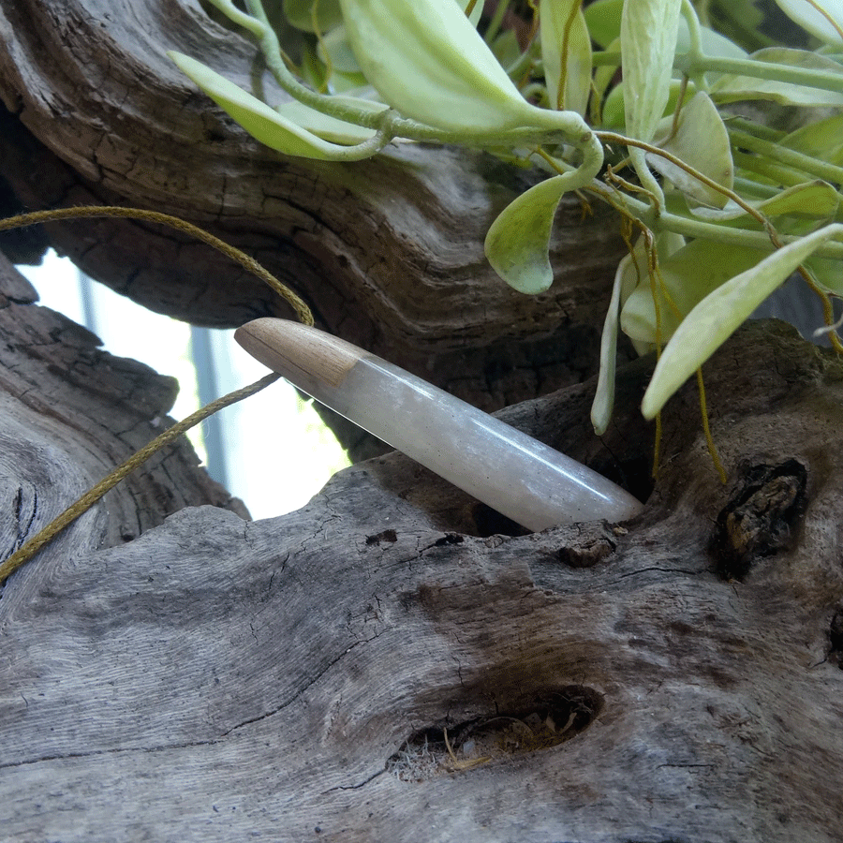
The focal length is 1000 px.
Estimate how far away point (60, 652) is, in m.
0.119
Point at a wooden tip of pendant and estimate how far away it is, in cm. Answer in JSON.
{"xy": [298, 349], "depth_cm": 14.0}
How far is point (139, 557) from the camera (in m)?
0.128
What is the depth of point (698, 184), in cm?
12.5
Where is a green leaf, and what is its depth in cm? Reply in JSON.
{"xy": [258, 115], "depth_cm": 12.5}
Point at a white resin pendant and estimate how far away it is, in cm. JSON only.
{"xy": [439, 430], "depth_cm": 13.6}
